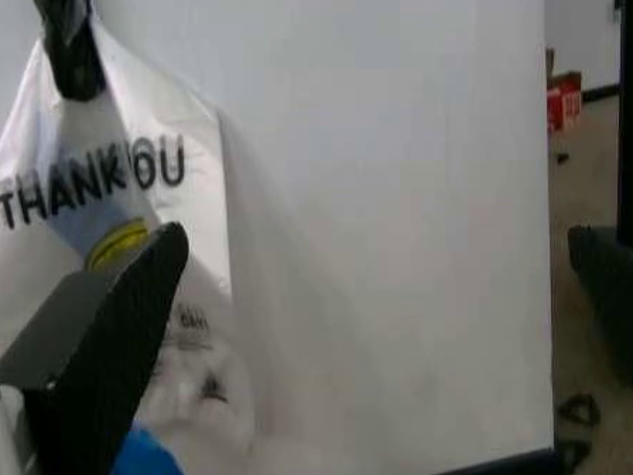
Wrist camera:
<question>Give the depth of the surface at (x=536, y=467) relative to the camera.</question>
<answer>63.2 centimetres</answer>
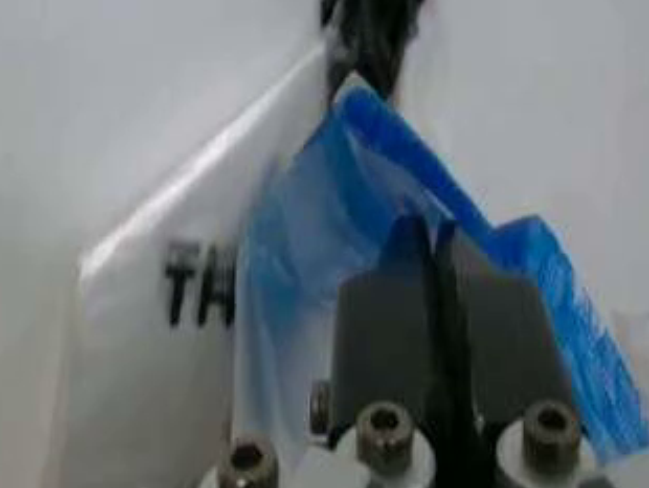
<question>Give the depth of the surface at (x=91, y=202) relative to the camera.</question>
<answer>41.4 centimetres</answer>
